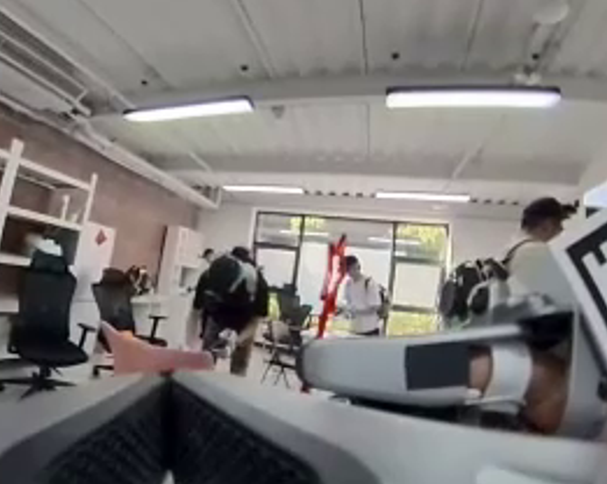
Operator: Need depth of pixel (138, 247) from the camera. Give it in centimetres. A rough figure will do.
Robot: 482
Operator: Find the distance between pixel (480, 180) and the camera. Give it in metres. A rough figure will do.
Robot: 4.36
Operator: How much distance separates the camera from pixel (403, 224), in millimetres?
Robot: 6425
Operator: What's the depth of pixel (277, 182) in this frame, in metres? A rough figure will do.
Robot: 5.16
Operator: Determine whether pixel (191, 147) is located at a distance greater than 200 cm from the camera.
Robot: Yes.
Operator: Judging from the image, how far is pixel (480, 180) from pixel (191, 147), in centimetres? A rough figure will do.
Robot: 364
